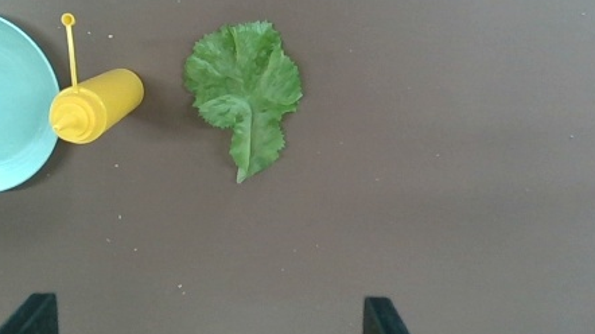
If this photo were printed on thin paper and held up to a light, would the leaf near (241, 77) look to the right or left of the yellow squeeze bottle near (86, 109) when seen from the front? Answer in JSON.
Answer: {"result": "right"}
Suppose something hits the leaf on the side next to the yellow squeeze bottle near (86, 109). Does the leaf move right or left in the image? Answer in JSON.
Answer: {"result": "right"}
